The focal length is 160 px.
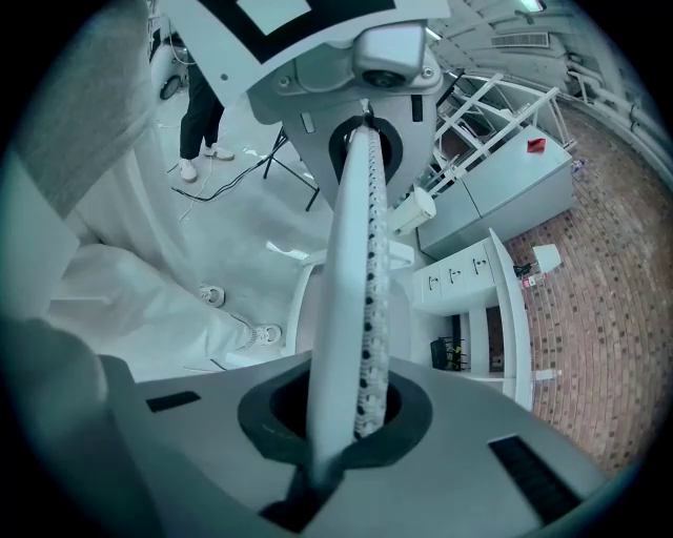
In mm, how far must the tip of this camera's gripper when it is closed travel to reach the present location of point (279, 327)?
767

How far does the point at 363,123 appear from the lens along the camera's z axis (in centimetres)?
7.4

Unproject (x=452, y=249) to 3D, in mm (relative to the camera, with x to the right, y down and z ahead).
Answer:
(1128, -201, 1379)

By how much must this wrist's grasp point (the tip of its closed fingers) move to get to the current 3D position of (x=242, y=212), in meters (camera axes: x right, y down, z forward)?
(-0.613, -0.417, 0.779)

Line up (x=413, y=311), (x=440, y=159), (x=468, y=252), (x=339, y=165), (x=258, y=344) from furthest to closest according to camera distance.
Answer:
(x=440, y=159), (x=413, y=311), (x=468, y=252), (x=258, y=344), (x=339, y=165)

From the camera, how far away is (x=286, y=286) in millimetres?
864

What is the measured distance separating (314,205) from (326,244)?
334 mm

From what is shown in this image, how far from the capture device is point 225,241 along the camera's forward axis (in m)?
0.795

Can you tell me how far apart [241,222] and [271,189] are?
1.144 feet

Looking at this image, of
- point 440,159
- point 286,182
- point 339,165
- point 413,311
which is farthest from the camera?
point 440,159

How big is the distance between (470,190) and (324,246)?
1349 millimetres

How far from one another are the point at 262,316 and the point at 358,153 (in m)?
0.859

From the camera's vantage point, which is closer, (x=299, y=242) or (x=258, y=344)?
(x=258, y=344)

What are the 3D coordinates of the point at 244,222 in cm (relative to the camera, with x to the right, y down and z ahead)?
(-59.0, -29.5, 87.4)

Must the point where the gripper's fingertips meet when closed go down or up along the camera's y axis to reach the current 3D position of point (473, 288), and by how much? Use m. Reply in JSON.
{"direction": "down", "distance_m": 0.065}

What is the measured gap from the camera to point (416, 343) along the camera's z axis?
1.154 metres

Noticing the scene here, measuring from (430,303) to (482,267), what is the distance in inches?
18.12

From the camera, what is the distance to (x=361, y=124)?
73 mm

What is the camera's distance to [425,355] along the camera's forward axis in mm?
1143

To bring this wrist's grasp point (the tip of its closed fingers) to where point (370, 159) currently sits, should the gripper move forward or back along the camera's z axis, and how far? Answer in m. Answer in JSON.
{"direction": "back", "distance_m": 0.040}

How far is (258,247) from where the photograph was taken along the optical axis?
864mm

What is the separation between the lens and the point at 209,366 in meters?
0.573

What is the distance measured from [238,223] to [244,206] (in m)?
0.137

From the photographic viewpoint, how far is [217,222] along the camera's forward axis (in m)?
0.800

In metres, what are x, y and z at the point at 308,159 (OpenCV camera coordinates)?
(-0.021, -0.076, 0.094)

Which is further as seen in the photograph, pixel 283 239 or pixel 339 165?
pixel 283 239
